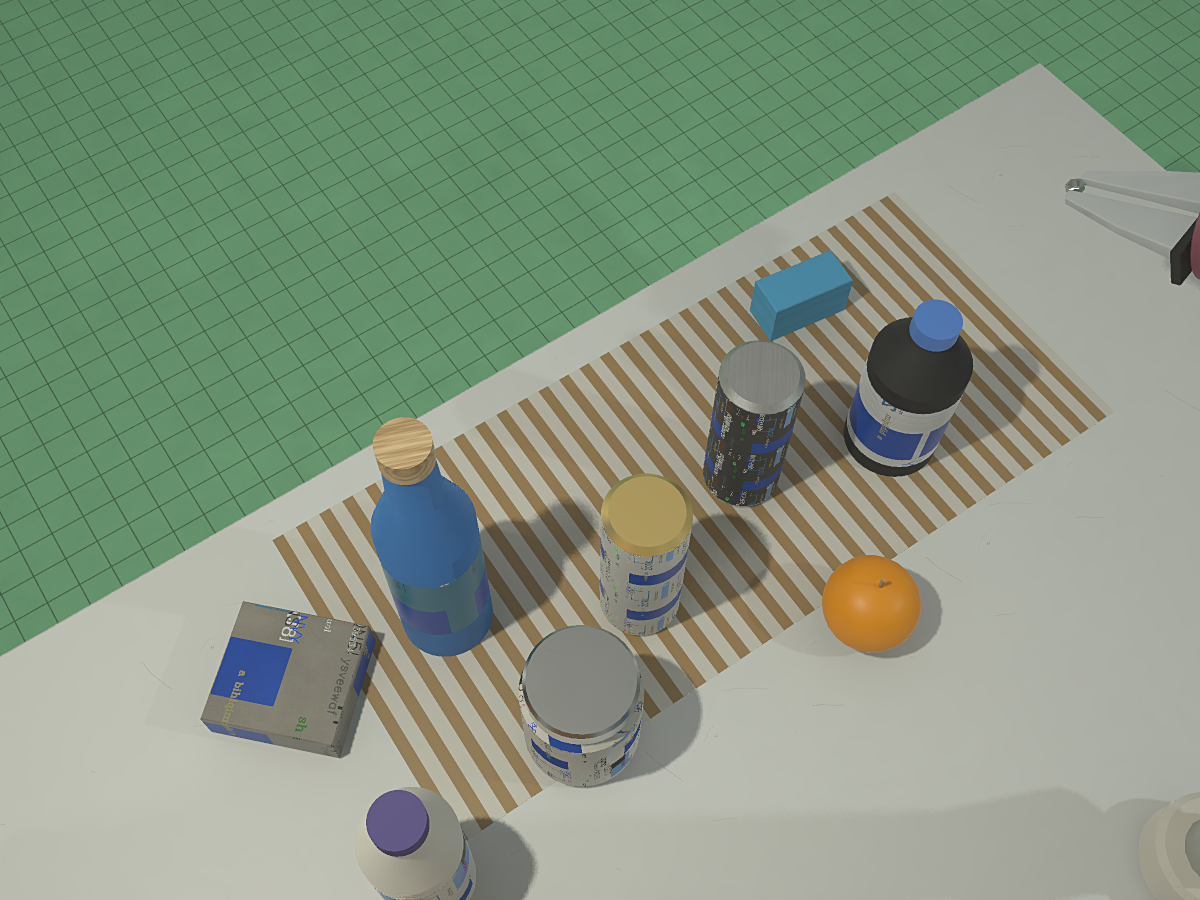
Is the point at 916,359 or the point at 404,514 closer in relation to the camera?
the point at 404,514

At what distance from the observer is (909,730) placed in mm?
806

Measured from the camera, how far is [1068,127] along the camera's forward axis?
1052 mm

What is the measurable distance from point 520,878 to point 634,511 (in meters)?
0.233

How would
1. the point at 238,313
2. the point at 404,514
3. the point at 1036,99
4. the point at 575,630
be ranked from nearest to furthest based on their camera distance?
the point at 404,514 → the point at 575,630 → the point at 1036,99 → the point at 238,313

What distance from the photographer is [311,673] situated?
792mm

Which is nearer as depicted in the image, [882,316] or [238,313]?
[882,316]

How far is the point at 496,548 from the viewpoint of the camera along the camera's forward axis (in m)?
0.865

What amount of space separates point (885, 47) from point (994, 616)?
1376mm

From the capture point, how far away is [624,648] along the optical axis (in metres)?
0.725

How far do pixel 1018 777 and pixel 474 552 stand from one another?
0.368 metres

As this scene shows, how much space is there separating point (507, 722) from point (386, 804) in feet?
0.588

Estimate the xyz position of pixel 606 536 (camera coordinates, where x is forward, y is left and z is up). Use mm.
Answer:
(730, -4, -50)

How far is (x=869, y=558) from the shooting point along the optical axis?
2.654ft

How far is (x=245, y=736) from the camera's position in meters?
0.794

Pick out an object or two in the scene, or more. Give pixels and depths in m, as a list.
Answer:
- bottle (428, 544): 0.693 m
- jar (581, 705): 0.709 m

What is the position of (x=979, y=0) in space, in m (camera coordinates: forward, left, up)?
(2.042, -0.608, 0.720)

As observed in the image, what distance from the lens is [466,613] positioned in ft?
2.554
